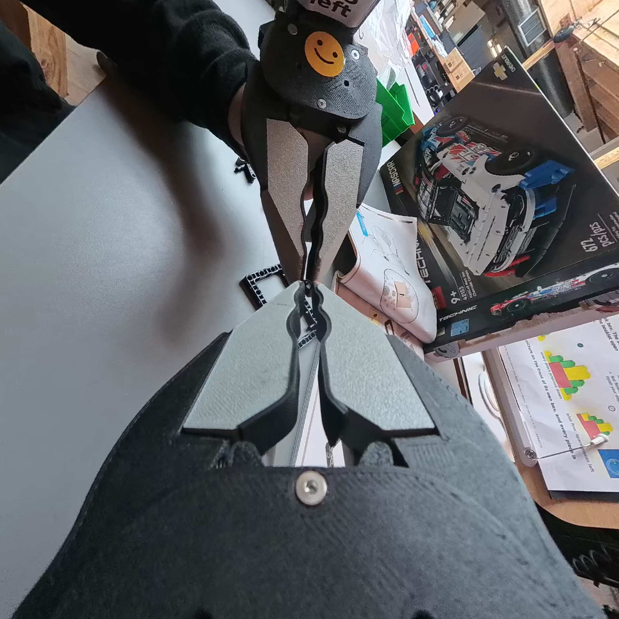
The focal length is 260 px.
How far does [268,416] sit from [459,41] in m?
6.850

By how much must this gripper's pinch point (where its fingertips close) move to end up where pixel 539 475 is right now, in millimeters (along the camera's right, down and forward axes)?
(303, 233, 189)

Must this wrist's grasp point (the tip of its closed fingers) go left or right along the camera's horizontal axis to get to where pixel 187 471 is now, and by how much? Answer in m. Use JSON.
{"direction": "left", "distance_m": 0.026}

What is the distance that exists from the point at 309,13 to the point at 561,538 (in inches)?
79.36

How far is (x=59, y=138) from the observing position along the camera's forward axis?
0.196m

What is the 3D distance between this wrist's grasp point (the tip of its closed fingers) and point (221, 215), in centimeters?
16.6

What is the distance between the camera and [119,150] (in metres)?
0.223

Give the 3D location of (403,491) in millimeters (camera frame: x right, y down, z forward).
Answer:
(18, 35, 49)

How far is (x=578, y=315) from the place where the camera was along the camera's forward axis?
0.901ft

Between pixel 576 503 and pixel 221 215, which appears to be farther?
pixel 576 503

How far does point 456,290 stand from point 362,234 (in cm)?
17.9

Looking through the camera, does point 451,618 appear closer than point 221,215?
Yes

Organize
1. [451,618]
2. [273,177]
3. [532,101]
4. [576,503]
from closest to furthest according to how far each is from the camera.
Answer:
[451,618], [273,177], [576,503], [532,101]

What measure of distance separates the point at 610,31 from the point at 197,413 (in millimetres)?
8245

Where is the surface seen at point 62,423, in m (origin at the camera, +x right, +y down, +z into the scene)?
(-0.135, 0.062, 0.142)

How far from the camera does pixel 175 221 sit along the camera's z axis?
231 millimetres

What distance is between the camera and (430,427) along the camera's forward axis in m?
0.065

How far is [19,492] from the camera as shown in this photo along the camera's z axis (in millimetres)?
124

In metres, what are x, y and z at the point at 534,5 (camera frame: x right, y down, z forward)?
(3.898, -5.273, 4.502)

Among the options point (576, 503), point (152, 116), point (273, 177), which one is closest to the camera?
point (273, 177)

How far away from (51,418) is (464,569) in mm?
192

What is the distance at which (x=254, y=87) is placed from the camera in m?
0.147

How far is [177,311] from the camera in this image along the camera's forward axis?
0.202 meters

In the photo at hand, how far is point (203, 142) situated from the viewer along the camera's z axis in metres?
0.289

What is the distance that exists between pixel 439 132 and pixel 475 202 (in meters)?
0.182

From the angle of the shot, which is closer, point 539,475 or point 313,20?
point 313,20

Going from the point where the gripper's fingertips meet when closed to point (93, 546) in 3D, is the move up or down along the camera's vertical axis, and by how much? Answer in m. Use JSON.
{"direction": "down", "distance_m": 0.056}
